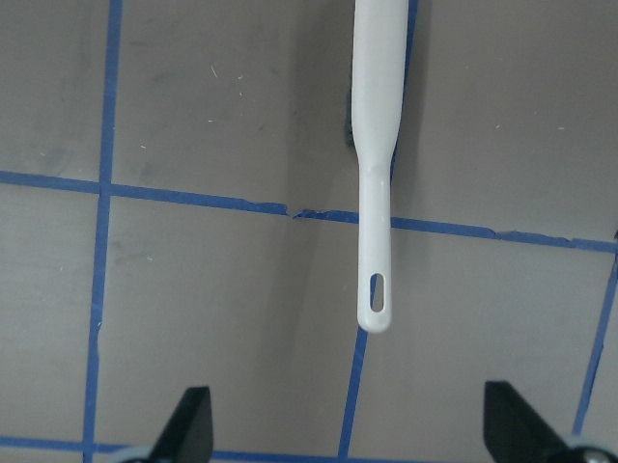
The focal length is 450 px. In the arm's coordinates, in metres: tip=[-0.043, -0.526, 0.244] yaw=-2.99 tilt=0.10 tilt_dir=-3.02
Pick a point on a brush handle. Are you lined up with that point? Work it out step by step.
Brush handle: pixel (374, 204)
Going straight down, the gripper lands at: (298, 269)
Gap right in the picture ≈ 0.052 m
Gap up in the picture ≈ 0.060 m
Picture right, in the arm's axes = (cos(yaw), sin(yaw)) = (cos(-2.99), sin(-2.99)) = (-0.989, -0.151)
Picture up, in the arm's axes = (-sin(yaw), cos(yaw)) = (0.151, -0.989)
Move = gap right · picture right + gap up · picture up = 0.052 · (-0.989, -0.151) + 0.060 · (0.151, -0.989) = (-0.042, -0.067) m
Target = tip + move = (-0.043, -0.526) + (-0.042, -0.067) = (-0.085, -0.593) m
Distance to move = √((-0.042)² + (-0.067)²) = 0.079 m
Lined up (within 0.02 m)? 0.079 ≥ 0.02, so no
